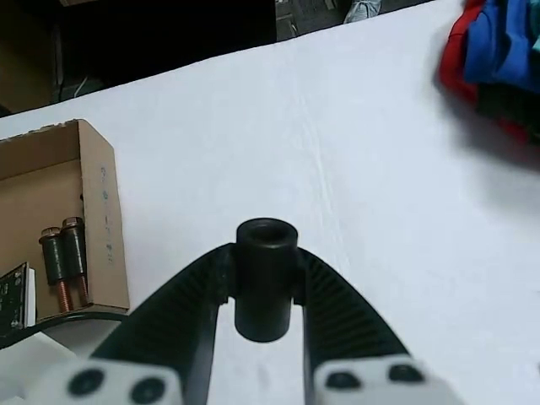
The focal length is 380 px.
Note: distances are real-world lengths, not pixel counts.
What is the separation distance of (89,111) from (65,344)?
219 millimetres

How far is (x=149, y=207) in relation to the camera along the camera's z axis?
338 millimetres

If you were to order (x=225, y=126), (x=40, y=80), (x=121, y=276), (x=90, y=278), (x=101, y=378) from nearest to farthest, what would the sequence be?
(x=101, y=378)
(x=90, y=278)
(x=121, y=276)
(x=225, y=126)
(x=40, y=80)

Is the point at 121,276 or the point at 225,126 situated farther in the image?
the point at 225,126

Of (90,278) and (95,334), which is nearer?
(90,278)

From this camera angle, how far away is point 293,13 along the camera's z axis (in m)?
1.344

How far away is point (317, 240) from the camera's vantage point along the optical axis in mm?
310

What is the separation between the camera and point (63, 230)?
1.045 feet

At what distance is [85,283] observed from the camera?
310 mm

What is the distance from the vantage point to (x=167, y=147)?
35.7 cm

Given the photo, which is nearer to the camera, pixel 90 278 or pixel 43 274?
pixel 90 278

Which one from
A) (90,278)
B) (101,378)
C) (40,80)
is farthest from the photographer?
(40,80)

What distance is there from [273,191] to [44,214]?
0.686ft

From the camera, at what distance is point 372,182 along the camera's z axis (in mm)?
322

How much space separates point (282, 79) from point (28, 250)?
0.277m

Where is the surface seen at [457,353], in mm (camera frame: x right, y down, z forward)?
(126, 106, 269)

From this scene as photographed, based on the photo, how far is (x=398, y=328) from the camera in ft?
0.914

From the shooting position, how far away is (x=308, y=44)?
0.377m

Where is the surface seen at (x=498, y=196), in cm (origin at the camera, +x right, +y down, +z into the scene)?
(17.5, -0.5, 30.4)

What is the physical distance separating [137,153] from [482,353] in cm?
32.7

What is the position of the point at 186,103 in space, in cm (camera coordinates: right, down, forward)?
(-9.0, -9.7, 37.1)

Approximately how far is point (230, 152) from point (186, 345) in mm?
277

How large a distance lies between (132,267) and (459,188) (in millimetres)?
278
